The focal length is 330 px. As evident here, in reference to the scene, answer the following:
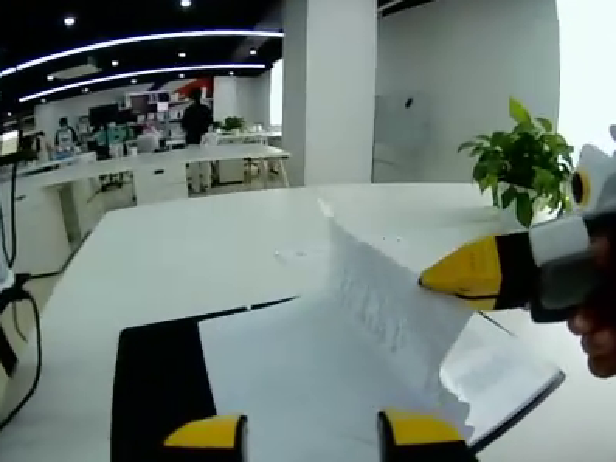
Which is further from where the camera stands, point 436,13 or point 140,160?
point 436,13

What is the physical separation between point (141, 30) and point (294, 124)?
3361 mm

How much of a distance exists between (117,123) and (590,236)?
622.1cm

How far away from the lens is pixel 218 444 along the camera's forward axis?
7.8cm

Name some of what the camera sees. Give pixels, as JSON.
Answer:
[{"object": "page", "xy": [379, 315]}]

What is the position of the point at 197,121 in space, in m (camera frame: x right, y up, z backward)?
(-1.526, 1.555, -4.216)

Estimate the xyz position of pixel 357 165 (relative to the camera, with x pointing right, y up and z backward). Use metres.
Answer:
(0.493, 0.668, -3.214)

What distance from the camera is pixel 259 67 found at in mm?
6470

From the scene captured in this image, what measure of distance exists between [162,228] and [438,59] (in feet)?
10.789

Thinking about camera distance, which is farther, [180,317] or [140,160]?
[140,160]

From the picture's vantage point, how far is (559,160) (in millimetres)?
739

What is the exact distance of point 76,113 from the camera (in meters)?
5.387

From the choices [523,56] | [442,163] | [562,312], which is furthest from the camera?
[442,163]

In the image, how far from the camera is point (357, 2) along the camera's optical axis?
8.508 ft

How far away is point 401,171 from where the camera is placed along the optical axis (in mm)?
3621

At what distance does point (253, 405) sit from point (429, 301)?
201 mm

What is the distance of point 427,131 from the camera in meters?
3.168

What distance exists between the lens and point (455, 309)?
166mm
